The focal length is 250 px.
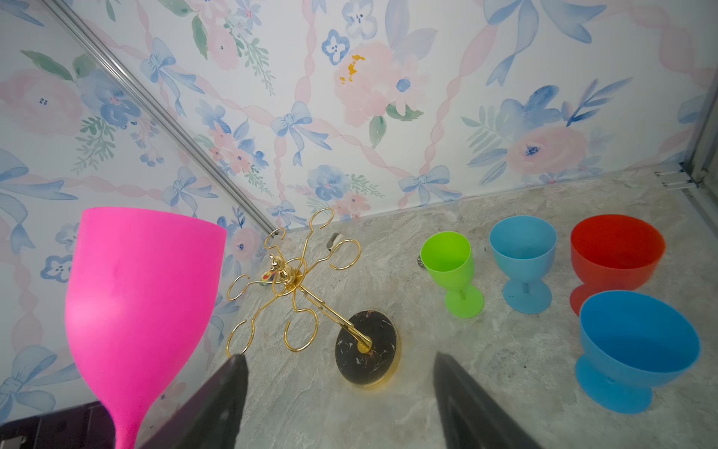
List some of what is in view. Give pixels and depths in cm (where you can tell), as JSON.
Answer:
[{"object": "rack", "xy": [290, 276], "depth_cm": 38.8}, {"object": "green glass", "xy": [453, 268]}]

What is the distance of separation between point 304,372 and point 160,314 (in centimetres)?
55.2

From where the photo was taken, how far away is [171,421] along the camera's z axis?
6.4cm

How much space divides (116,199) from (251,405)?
24.56 inches

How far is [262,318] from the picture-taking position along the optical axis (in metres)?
0.805

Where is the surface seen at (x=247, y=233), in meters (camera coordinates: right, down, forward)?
(-0.391, 0.033, 1.031)

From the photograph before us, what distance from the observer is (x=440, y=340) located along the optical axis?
50.7 centimetres

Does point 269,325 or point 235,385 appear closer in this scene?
point 235,385

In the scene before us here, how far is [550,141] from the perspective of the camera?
55.9 centimetres

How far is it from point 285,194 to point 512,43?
2.411 feet

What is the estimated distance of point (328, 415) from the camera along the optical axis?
1.716ft

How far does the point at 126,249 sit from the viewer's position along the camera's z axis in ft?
0.441

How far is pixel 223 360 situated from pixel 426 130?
857 mm

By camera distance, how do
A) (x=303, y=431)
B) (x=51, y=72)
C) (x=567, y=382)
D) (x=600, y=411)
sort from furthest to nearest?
(x=51, y=72) → (x=303, y=431) → (x=567, y=382) → (x=600, y=411)

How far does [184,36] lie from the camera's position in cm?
62.0

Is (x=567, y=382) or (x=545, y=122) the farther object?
(x=545, y=122)

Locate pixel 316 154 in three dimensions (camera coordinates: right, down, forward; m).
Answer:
(-0.082, -0.201, 0.772)

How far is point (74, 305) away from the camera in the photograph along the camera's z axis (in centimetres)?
13.3
